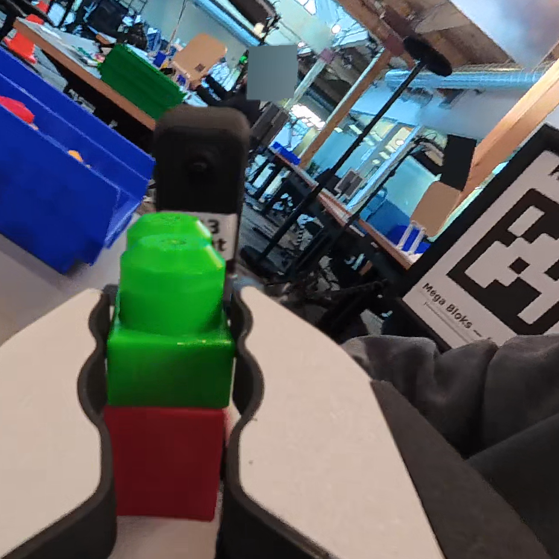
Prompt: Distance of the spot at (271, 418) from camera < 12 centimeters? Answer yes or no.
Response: Yes

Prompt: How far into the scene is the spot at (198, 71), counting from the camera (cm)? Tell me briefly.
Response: About 248.4 centimeters from the camera.

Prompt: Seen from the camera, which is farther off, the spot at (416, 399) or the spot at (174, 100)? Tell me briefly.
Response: That would be the spot at (174, 100).

